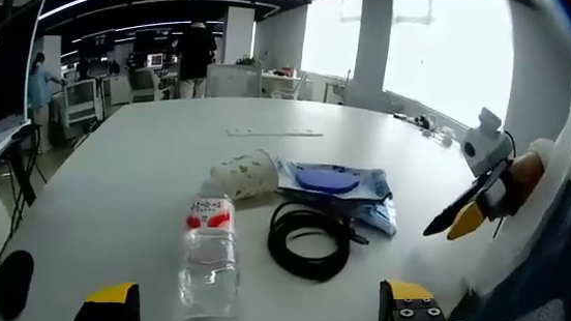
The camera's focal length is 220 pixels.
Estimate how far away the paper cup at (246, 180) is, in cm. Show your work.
Physical size: about 5.9 cm
Edge pixels: (238, 156), (252, 195)
Apparent size = sqrt((252 - 238)^2 + (195 - 156)^2) = 41 px
Depth = focal length * physical size / apparent size = 220 * 5.9 / 41 = 31.7 cm
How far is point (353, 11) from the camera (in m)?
2.45
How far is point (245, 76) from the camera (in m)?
1.59
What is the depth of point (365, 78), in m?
2.61
